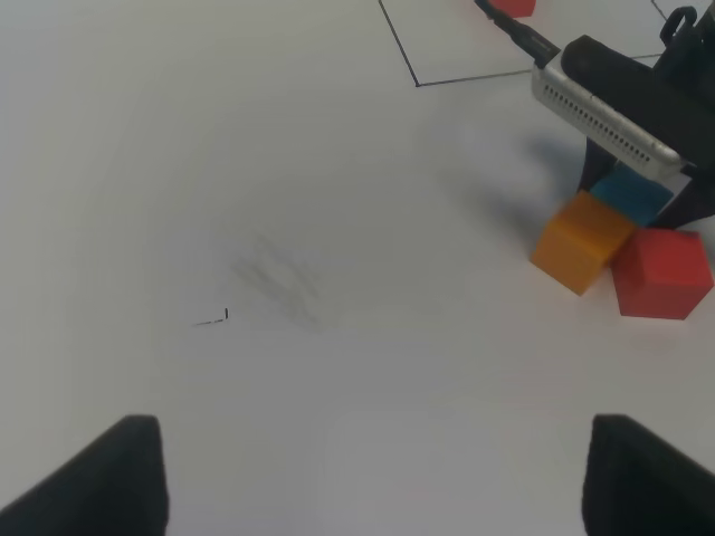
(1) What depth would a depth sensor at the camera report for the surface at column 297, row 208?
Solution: approx. 17.1 inches
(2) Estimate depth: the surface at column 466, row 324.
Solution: approx. 15.5 inches
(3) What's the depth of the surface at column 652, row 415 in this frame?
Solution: approx. 14.5 inches
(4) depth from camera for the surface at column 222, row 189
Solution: approx. 17.3 inches
